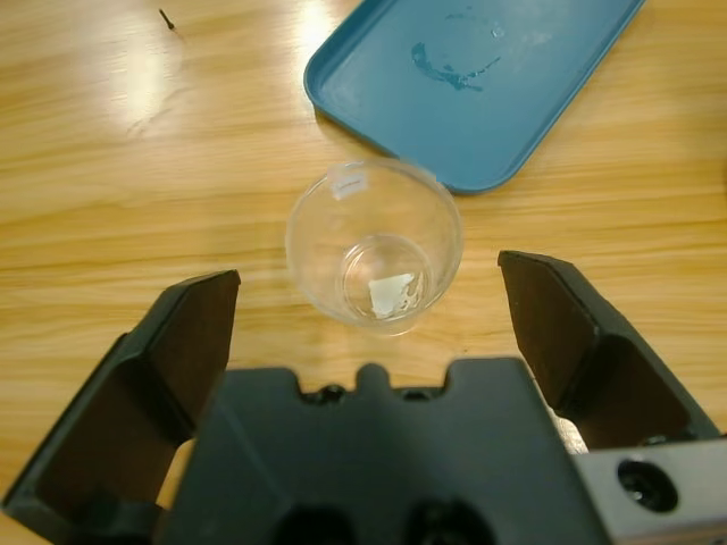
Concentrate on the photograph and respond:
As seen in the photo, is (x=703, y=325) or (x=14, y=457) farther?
(x=14, y=457)

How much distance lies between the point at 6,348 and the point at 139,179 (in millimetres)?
161

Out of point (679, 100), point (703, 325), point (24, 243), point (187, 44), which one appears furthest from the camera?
point (187, 44)

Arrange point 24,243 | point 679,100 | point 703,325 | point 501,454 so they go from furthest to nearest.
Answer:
point 24,243, point 679,100, point 703,325, point 501,454

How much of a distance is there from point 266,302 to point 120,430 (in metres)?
0.160

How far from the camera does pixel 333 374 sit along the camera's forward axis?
0.687 ft

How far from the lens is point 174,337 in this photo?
80 mm

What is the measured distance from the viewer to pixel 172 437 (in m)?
0.083

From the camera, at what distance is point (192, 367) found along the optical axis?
8.7 centimetres

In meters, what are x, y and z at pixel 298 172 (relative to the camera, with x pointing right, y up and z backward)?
(-0.052, 0.088, -0.243)

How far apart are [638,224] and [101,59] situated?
44.7 cm

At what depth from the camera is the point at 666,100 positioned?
221 mm

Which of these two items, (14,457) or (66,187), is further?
(66,187)

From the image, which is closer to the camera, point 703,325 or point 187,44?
point 703,325

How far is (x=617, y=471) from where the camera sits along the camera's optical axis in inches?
1.85

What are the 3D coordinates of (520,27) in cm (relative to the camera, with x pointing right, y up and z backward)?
(11.0, 19.6, -24.5)

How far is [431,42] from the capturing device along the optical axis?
252 mm

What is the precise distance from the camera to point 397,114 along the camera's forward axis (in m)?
0.242

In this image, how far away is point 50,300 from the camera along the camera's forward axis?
0.248 metres

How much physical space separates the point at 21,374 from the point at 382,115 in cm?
32.3

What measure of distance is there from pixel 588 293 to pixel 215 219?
0.779ft

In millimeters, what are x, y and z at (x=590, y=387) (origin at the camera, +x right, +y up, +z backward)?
(52, -22, -79)

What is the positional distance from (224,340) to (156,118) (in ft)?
0.855
